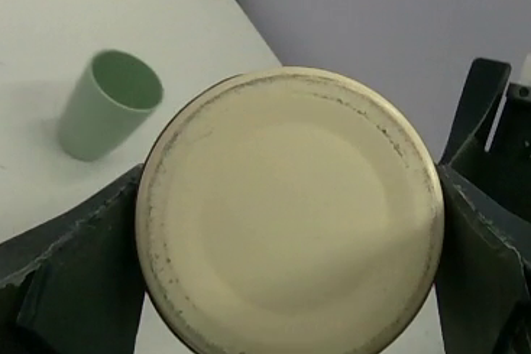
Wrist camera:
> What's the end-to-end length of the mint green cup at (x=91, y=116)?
11.8 centimetres
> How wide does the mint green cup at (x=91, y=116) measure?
6.7 centimetres
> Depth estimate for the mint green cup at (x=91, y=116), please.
53.4 centimetres
